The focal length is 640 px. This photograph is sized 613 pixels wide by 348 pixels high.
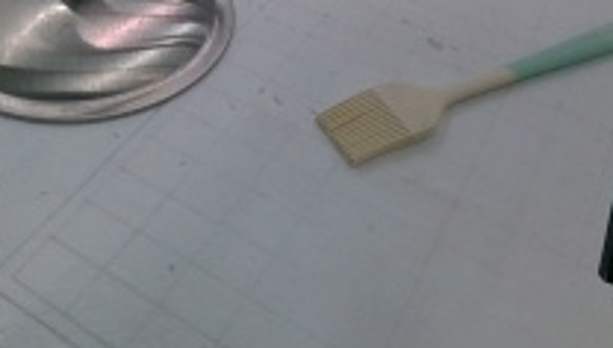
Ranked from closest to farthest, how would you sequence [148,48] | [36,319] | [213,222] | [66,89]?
[36,319], [213,222], [66,89], [148,48]

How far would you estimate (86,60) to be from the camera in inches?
11.01

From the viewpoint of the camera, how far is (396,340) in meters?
0.222

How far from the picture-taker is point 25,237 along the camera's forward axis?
0.224 meters

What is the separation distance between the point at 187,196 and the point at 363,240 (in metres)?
0.069

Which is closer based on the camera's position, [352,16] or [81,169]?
[81,169]

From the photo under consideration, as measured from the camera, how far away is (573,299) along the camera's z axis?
0.793ft

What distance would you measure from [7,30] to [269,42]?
12.5 cm

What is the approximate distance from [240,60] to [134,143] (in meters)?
0.070

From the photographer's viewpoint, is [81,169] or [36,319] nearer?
[36,319]

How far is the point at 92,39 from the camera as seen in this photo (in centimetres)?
28.8

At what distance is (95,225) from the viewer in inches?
9.10

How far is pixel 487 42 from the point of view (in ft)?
1.085

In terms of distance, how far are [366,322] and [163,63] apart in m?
0.146

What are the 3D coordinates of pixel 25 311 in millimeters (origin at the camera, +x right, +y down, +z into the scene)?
(-93, 46, 207)

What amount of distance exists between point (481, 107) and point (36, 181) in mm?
195

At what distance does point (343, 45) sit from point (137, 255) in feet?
0.490

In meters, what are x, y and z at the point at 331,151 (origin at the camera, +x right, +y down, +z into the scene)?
(0.009, -0.010, 0.270)

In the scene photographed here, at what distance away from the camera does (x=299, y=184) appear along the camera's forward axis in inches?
10.12

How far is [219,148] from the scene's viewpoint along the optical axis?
263 millimetres

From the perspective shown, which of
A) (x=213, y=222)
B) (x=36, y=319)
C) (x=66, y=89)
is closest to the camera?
(x=36, y=319)

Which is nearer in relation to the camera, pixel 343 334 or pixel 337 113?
pixel 343 334

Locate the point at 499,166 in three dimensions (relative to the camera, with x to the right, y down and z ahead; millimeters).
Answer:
(79, -4, 278)
